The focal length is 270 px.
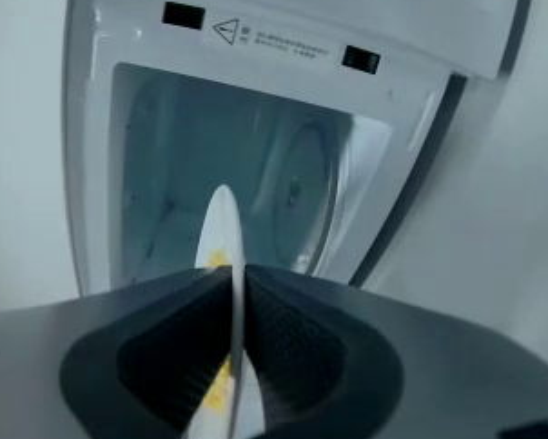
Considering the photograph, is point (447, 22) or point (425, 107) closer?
point (447, 22)

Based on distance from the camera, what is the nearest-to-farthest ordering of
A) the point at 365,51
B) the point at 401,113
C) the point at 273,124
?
the point at 365,51, the point at 401,113, the point at 273,124

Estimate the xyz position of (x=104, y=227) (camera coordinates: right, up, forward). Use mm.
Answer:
(-141, -14, 211)

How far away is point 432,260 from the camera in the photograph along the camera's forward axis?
0.681 ft

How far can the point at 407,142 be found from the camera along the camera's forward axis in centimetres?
19.7

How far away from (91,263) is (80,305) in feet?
0.659

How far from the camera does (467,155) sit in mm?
178

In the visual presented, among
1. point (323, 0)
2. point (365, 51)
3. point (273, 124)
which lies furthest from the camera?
point (273, 124)

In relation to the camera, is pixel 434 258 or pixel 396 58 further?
pixel 434 258

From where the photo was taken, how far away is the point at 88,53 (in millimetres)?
124

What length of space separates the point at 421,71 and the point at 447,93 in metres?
0.053

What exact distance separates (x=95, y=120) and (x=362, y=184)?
21.4cm

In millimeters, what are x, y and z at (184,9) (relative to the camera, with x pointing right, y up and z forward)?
(-50, 116, 118)

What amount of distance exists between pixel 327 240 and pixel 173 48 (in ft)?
0.724

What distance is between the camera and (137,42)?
0.419 feet

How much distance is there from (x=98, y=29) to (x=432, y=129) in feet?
0.864

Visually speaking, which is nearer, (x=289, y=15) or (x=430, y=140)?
(x=289, y=15)

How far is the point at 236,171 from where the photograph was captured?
0.484 metres

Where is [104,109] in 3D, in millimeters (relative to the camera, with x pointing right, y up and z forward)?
(-113, 68, 150)

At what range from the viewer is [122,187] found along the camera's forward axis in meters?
0.196

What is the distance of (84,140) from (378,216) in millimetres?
241

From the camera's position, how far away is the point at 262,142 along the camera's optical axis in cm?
46.3

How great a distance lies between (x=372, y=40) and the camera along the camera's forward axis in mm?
138
